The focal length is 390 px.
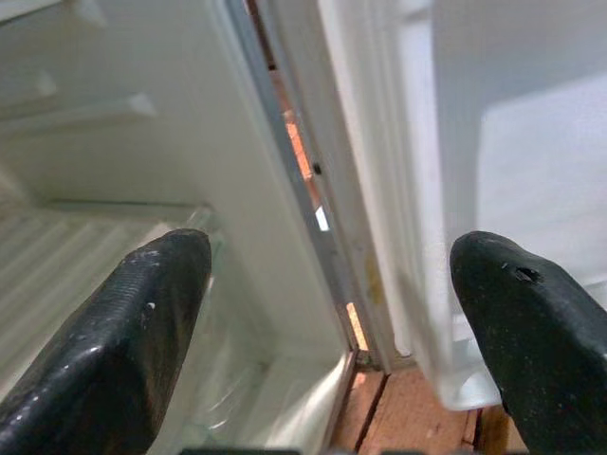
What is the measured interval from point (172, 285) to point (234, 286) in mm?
327

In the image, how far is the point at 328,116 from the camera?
0.231 metres

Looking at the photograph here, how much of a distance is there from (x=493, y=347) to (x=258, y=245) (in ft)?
0.922

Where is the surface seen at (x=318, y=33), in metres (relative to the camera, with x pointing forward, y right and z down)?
(0.195, 0.006, -0.100)

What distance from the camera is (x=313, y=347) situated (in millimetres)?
440

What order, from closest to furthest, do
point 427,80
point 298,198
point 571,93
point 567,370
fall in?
point 567,370
point 427,80
point 571,93
point 298,198

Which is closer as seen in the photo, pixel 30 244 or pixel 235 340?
pixel 30 244

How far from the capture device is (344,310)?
39.2 centimetres

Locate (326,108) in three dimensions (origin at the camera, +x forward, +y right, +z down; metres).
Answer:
(0.228, 0.012, -0.072)

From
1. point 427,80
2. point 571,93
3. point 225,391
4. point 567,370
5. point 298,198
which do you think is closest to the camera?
point 567,370

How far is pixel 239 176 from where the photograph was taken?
29.9 cm

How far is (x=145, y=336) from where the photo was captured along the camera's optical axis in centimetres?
6.3

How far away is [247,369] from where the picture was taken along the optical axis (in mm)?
435

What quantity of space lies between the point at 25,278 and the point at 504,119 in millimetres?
352

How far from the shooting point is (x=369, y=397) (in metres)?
0.458

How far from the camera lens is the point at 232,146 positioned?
28.0 cm

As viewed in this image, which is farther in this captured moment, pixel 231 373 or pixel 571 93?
pixel 231 373

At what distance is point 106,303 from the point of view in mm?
62

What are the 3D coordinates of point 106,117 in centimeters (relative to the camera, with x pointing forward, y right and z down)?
(29.5, -15.6, -8.7)

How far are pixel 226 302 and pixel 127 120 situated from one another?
194mm

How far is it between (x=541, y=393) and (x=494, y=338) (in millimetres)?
15

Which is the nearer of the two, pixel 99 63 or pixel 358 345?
pixel 99 63

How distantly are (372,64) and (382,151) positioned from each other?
4.7cm
